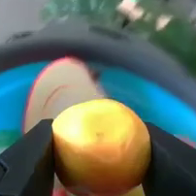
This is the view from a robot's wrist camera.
Query: Report the depth value at the spot at pixel (146, 4).
Result: 31.3 cm
Query: Let me know the depth of the spot at pixel (26, 141).
Result: 8.8 cm
Query: What's the range from the camera to the small round orange toy fruit located at (101, 149)?
Result: 8.6 cm
Query: What's the distance from my viewpoint to the spot at pixel (170, 174)?
Result: 8.2 cm
